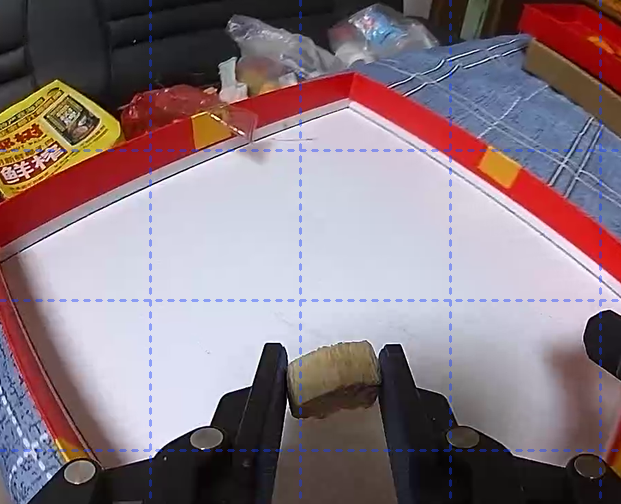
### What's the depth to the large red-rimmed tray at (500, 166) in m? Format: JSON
{"value_m": 0.239}

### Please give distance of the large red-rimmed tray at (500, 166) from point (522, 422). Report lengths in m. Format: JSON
{"value_m": 0.156}

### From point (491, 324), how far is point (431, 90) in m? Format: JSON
{"value_m": 0.242}

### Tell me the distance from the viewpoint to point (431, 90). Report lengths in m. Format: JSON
{"value_m": 0.345}

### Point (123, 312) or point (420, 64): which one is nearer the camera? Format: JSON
{"value": "point (123, 312)"}

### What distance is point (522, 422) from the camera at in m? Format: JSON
{"value_m": 0.148}

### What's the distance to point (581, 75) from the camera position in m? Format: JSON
{"value_m": 0.370}

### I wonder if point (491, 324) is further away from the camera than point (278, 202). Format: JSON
{"value": false}

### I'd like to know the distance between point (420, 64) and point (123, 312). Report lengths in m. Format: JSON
{"value_m": 0.356}

